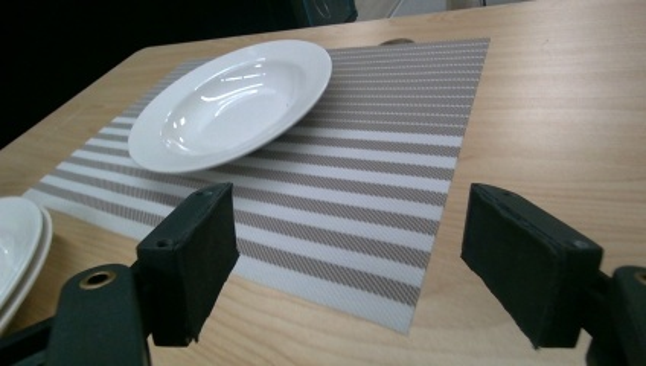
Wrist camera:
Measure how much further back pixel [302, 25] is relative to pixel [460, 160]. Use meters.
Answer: Around 1.268m, I think.
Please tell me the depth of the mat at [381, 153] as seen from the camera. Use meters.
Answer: It's 0.258m away.
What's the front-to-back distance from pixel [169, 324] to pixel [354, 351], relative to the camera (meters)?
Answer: About 0.099m further away.
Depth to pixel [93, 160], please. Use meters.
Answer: Depth: 0.396m.
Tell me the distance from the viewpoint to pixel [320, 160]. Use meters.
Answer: Depth: 0.273m.
